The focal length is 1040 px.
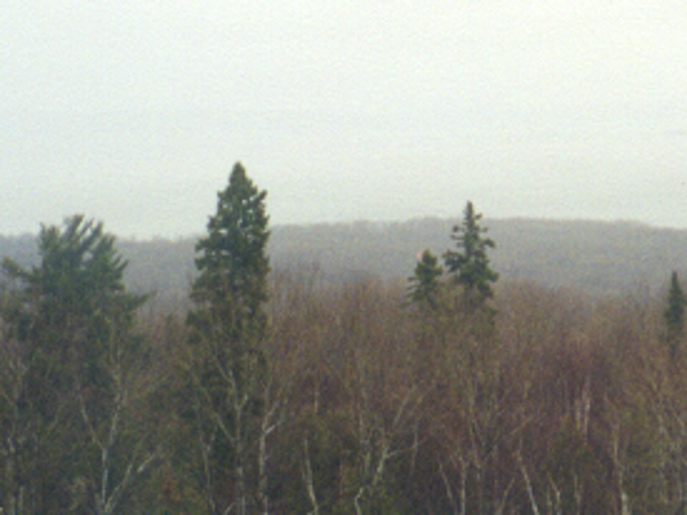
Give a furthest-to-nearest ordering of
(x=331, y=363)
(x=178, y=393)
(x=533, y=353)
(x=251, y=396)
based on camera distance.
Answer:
(x=533, y=353)
(x=331, y=363)
(x=178, y=393)
(x=251, y=396)

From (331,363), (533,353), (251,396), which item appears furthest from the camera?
(533,353)

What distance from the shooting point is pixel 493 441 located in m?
24.7

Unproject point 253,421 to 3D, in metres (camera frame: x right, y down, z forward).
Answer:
(-1.94, 3.78, 25.23)

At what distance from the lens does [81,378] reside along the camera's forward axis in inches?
1143

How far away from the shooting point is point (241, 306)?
26.4 m

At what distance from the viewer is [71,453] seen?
26.7 meters

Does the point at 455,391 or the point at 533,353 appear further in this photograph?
the point at 533,353

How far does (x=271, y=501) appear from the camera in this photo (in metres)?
27.8

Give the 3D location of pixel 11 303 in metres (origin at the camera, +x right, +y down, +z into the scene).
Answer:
(-7.70, 1.09, 27.30)

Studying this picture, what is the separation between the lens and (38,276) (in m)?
29.6

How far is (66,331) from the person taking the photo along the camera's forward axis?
29167mm

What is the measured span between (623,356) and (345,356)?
1869cm

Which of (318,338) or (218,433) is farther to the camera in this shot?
(318,338)

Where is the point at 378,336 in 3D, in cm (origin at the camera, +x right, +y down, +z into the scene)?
(146, 302, 4072)

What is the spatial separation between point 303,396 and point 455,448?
22.0 ft

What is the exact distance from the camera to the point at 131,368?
26016mm

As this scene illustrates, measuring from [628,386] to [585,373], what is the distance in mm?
12708

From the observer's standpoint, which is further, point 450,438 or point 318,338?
point 318,338

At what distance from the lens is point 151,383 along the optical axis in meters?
25.0

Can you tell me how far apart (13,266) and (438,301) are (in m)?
13.6

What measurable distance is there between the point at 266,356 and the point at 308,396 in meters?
8.30

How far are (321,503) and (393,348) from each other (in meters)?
8.29
